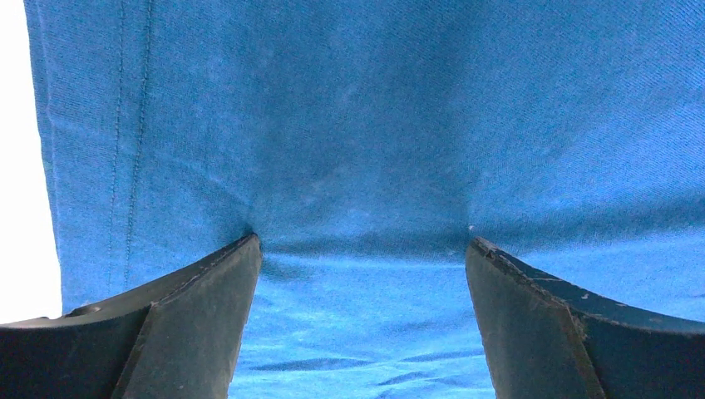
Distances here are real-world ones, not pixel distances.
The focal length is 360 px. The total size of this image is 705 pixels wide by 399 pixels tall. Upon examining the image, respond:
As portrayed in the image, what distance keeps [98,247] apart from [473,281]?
0.503 feet

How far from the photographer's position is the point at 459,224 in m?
0.148

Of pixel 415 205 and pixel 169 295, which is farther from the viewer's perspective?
pixel 415 205

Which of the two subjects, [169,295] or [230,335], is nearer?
[169,295]

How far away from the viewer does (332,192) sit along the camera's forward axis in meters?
0.135

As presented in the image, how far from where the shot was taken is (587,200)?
0.469 feet

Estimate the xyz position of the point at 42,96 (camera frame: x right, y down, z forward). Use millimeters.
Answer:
(-96, -31, 108)

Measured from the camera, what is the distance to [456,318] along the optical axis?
0.197 metres

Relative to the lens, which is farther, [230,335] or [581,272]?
[581,272]

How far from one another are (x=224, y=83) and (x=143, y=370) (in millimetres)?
78

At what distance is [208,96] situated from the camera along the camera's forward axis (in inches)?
4.35

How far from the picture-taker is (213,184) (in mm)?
131

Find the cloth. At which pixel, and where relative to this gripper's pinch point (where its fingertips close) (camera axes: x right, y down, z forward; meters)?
(366, 150), offset (0.003, -0.036, -0.025)

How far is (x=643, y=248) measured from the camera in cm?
16.0

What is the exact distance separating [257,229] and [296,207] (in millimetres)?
20

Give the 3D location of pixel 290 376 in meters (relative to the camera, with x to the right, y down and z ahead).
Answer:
(-0.046, 0.119, 0.240)

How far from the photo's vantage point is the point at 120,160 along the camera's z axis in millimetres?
124

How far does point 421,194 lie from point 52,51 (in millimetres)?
122
